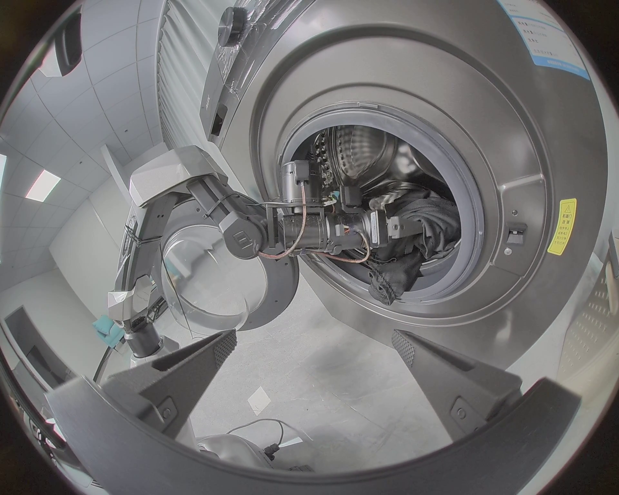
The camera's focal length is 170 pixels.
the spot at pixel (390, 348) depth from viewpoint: 47.1 cm
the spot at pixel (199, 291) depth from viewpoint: 42.0 cm
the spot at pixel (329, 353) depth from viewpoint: 56.4 cm
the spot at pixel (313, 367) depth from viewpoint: 54.5 cm
